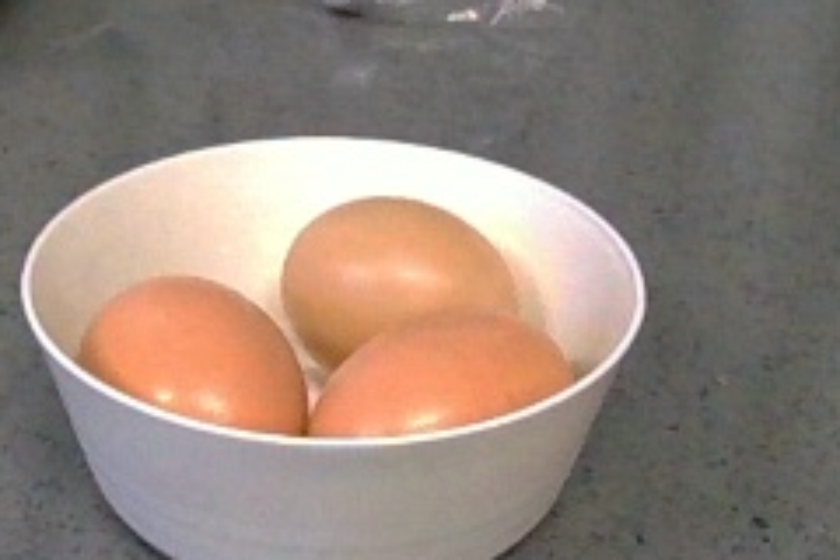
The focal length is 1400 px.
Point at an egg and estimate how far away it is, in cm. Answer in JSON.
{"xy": [190, 348], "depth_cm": 25.3}
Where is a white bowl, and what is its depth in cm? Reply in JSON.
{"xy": [281, 516], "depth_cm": 23.3}
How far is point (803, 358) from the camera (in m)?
0.333
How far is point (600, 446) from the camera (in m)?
0.301
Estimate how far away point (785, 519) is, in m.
0.280
